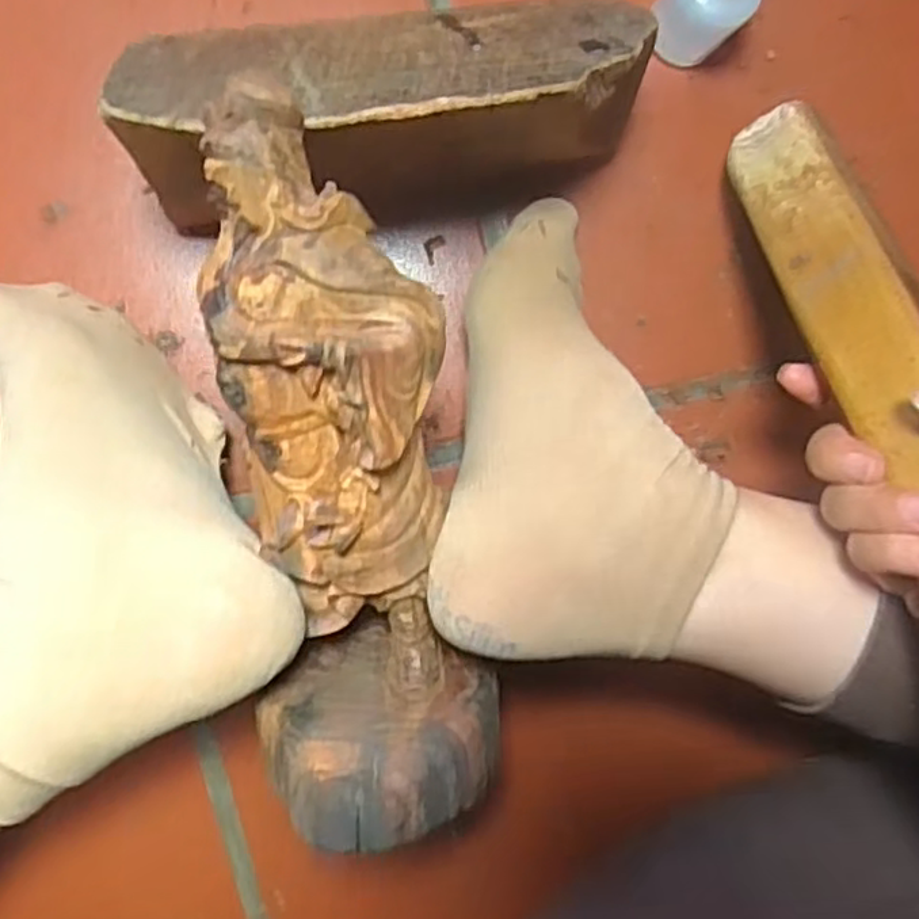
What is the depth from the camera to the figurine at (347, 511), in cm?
27.6
